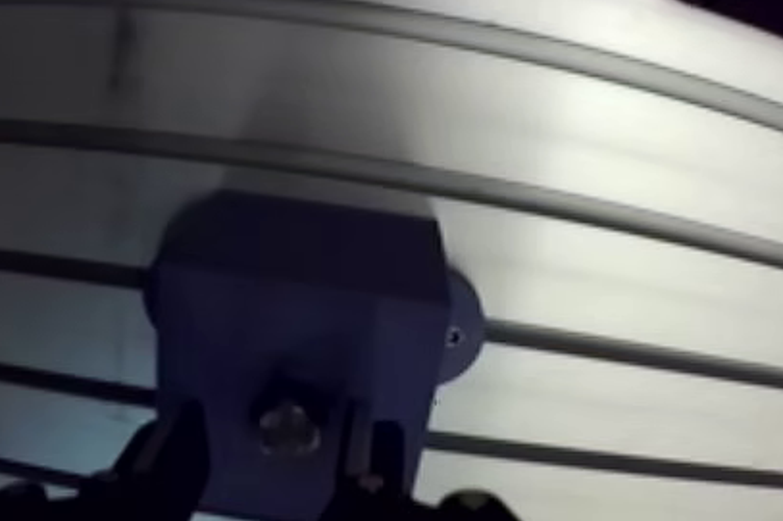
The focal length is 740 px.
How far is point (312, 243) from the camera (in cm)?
20.5
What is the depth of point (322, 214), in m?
0.227
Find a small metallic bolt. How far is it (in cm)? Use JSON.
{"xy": [285, 425], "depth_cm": 18.6}
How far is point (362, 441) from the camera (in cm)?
16.9
